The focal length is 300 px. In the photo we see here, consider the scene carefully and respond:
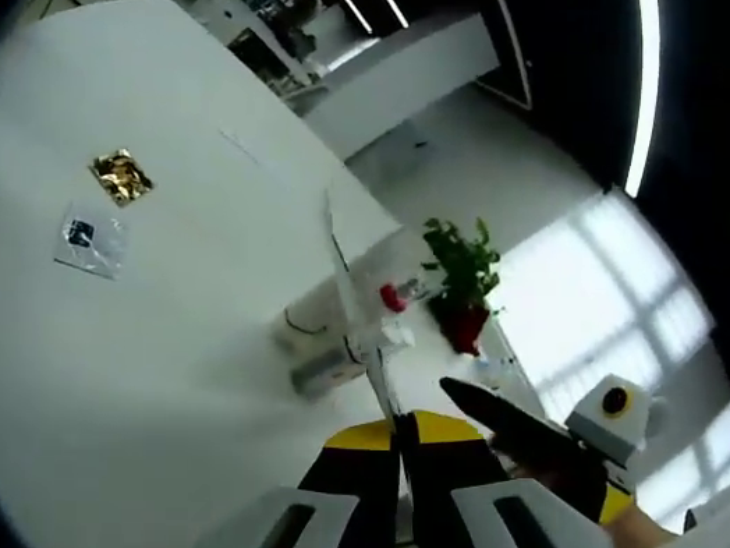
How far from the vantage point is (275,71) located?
236.4cm

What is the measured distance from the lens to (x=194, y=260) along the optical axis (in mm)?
266

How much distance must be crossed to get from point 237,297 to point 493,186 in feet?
9.85

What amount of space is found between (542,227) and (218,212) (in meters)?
2.75

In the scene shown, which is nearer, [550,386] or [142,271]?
[142,271]

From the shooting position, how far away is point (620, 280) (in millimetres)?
1830

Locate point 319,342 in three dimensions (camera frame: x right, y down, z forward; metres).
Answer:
(-0.052, 0.077, 0.326)

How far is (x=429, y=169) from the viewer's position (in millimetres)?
3197

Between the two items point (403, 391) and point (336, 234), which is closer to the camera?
point (403, 391)

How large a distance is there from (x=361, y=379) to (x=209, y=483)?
285 mm

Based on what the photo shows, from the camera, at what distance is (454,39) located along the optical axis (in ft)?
7.12

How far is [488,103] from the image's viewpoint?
316.6 cm

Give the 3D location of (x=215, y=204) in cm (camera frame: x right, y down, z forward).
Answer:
(-19.6, -8.9, 34.0)

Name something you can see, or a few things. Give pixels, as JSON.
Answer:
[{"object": "sachet", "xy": [355, 320]}]

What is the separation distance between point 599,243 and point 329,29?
570.1 cm

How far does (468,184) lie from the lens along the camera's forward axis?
289.0 centimetres

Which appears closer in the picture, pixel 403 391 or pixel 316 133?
pixel 403 391

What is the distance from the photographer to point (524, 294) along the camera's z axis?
227.8cm
